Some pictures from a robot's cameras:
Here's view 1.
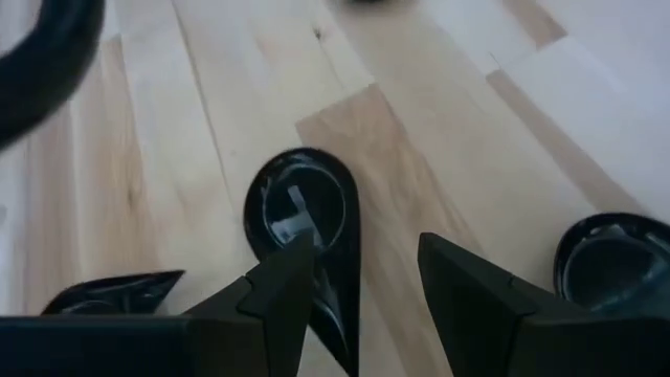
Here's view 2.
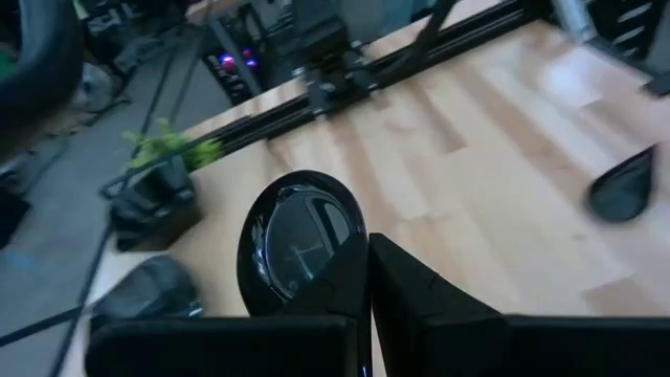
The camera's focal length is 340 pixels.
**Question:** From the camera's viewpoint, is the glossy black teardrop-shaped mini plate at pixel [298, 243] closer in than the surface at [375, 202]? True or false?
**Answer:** true

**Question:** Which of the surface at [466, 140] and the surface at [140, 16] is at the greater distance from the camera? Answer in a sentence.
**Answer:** The surface at [140, 16] lies farther out.

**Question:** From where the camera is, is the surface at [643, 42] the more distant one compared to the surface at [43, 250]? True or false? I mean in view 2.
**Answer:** false

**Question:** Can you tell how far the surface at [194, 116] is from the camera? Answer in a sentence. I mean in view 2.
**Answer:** That's 285.6 centimetres.

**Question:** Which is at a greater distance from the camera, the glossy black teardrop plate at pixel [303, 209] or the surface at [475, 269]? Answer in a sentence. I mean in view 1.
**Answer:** I'd go with the glossy black teardrop plate at pixel [303, 209].

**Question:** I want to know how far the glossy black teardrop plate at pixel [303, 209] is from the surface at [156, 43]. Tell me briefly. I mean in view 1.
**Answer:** Roughly 17.6 centimetres.

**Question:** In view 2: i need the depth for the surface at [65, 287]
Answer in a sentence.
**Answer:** It's 200.8 centimetres away.

